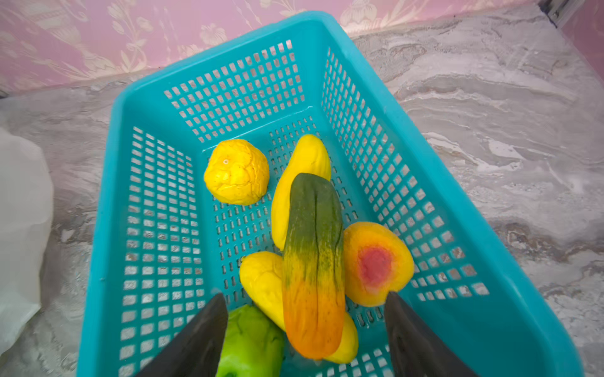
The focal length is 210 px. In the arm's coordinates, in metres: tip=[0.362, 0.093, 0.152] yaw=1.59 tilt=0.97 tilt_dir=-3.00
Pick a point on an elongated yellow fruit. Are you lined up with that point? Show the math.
Elongated yellow fruit: at (304, 160)
Going straight down, the gripper lands at: (318, 307)
Offset right in the image: about -0.015 m
Offset up in the image: about 0.138 m
Image right, in the arm's axes = (cos(yaw), sin(yaw)) = (cos(1.59), sin(1.59)) = (-0.019, 1.000)
Image up, in the arm's axes = (-sin(yaw), cos(yaw)) = (-1.000, -0.019)
Move = offset right * image right + offset up * image up = -0.015 * (-0.019, 1.000) + 0.138 * (-1.000, -0.019) = (-0.138, -0.018) m
New position = tip + move = (0.362, 0.093) + (-0.138, -0.018) = (0.224, 0.075) m
Length of the move = sqrt((-0.138)^2 + (-0.018)^2) = 0.139 m
Lined up (within 0.02 m)? 0.139 >= 0.02, so no
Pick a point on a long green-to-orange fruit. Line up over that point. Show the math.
Long green-to-orange fruit: at (312, 261)
Going straight down, the gripper lands at: (318, 307)
Offset right in the image: about -0.003 m
Offset up in the image: about 0.029 m
Image right, in the arm's axes = (cos(yaw), sin(yaw)) = (cos(1.59), sin(1.59)) = (-0.019, 1.000)
Image up, in the arm's axes = (-sin(yaw), cos(yaw)) = (-1.000, -0.019)
Move = offset right * image right + offset up * image up = -0.003 * (-0.019, 1.000) + 0.029 * (-1.000, -0.019) = (-0.029, -0.004) m
New position = tip + move = (0.362, 0.093) + (-0.029, -0.004) = (0.333, 0.089) m
Length of the move = sqrt((-0.029)^2 + (-0.004)^2) = 0.029 m
Lined up before the move (within 0.02 m)? 0.029 >= 0.02, so no
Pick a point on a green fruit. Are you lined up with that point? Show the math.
Green fruit: at (251, 339)
Going straight down, the gripper lands at: (318, 307)
Offset right in the image: about -0.054 m
Offset up in the image: about -0.021 m
Image right, in the arm's axes = (cos(yaw), sin(yaw)) = (cos(1.59), sin(1.59)) = (-0.019, 1.000)
Image up, in the arm's axes = (-sin(yaw), cos(yaw)) = (-1.000, -0.019)
Move = offset right * image right + offset up * image up = -0.054 * (-0.019, 1.000) + (-0.021) * (-1.000, -0.019) = (0.022, -0.054) m
New position = tip + move = (0.362, 0.093) + (0.022, -0.054) = (0.384, 0.039) m
Length of the move = sqrt(0.022^2 + (-0.054)^2) = 0.058 m
Lined up (within 0.02 m)? 0.058 >= 0.02, so no
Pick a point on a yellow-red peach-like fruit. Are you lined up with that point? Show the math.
Yellow-red peach-like fruit: at (375, 261)
Going straight down, the gripper lands at: (318, 307)
Offset right in the image: about 0.047 m
Offset up in the image: about 0.033 m
Image right, in the arm's axes = (cos(yaw), sin(yaw)) = (cos(1.59), sin(1.59)) = (-0.019, 1.000)
Image up, in the arm's axes = (-sin(yaw), cos(yaw)) = (-1.000, -0.019)
Move = offset right * image right + offset up * image up = 0.047 * (-0.019, 1.000) + 0.033 * (-1.000, -0.019) = (-0.034, 0.046) m
New position = tip + move = (0.362, 0.093) + (-0.034, 0.046) = (0.328, 0.139) m
Length of the move = sqrt((-0.034)^2 + 0.046^2) = 0.057 m
Lined up (within 0.02 m)? 0.057 >= 0.02, so no
